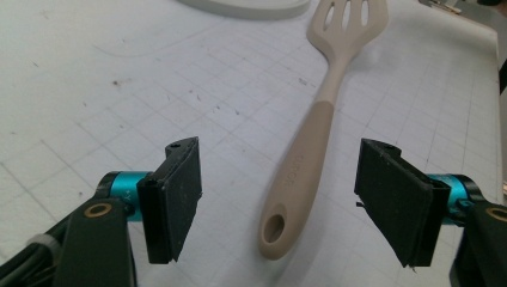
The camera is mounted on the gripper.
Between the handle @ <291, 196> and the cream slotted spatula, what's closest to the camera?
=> The handle.
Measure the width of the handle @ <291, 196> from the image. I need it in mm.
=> 22 mm.
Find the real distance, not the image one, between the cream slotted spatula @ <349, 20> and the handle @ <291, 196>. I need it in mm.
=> 213 mm.
